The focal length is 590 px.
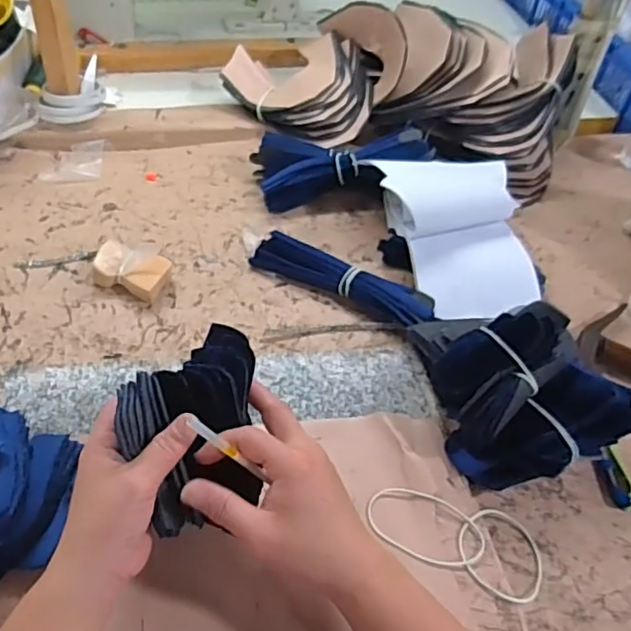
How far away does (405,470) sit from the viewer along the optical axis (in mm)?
491

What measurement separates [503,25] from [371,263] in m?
0.729

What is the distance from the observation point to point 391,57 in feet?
2.759

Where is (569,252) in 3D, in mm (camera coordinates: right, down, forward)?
(289, -71, 744)

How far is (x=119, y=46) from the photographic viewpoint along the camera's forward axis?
3.034ft

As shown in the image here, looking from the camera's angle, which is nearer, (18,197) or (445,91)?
(18,197)

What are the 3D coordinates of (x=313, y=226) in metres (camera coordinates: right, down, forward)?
(-0.006, -0.107, 0.729)

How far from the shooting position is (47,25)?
711 millimetres

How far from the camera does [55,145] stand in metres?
0.773

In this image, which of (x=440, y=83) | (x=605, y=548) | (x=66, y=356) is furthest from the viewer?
(x=440, y=83)

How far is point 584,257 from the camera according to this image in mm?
742

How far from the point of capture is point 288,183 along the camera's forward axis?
2.393ft

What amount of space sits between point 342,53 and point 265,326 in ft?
1.529

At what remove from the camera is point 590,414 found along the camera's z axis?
0.518 metres

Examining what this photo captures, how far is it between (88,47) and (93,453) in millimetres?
779

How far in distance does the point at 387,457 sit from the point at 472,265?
0.271 m

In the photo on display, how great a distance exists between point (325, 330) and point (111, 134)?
42.8 cm

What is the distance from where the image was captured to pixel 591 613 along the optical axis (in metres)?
0.460

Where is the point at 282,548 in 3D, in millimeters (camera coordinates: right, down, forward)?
(-20, 137, 344)

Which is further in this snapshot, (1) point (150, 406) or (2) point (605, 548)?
(2) point (605, 548)

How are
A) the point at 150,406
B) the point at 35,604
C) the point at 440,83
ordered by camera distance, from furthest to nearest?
the point at 440,83, the point at 150,406, the point at 35,604

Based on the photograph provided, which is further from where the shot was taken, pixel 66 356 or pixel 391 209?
pixel 391 209

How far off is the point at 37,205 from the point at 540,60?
67.7 cm
